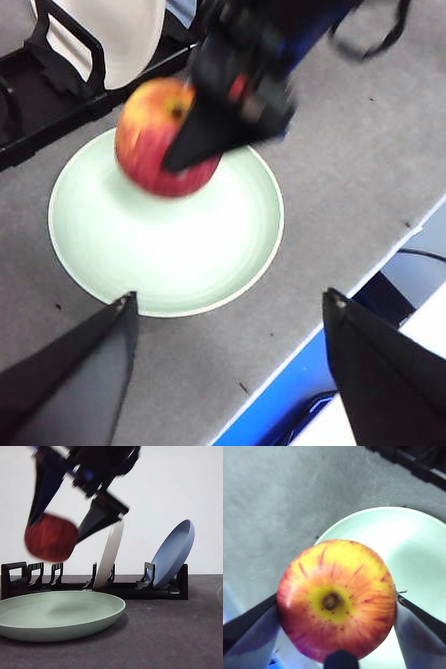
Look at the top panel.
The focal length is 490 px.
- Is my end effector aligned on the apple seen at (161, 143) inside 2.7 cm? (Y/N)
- N
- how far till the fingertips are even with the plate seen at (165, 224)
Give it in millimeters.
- approximately 290 mm
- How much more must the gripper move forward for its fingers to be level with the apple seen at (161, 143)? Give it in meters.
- approximately 0.175 m
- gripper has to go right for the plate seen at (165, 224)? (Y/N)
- N
